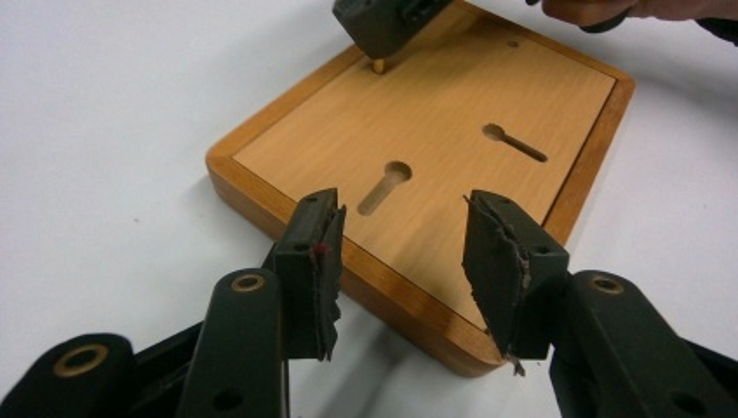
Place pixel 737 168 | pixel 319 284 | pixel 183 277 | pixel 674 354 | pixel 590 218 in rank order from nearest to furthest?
pixel 674 354
pixel 319 284
pixel 183 277
pixel 590 218
pixel 737 168

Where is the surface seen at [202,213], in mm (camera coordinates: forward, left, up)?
(145, 64, -2)

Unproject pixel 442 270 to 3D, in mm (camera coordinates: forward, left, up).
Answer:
(118, -23, -19)

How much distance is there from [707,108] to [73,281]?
1.034 ft

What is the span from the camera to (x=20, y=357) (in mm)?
112

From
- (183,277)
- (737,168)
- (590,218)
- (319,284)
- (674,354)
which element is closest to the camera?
(674,354)

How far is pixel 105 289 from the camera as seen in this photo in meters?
0.125

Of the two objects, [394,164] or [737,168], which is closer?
[394,164]

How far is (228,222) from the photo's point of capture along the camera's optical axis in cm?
14.4

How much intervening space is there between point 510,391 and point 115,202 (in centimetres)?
15.7

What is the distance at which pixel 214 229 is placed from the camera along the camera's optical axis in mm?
142

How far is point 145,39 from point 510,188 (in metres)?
0.199

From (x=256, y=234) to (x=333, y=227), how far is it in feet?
0.222

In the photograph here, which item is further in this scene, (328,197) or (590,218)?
(590,218)

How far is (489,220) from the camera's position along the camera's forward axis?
7.7cm

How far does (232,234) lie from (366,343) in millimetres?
64

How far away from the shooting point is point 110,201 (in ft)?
0.473

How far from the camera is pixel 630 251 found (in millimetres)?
155

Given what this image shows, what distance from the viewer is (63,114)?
0.543 feet

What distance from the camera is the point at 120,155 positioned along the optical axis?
156 mm

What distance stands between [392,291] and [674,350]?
73 mm

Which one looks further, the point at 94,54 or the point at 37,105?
the point at 94,54

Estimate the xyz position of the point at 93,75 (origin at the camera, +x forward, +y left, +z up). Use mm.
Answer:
(180, 133, 64)
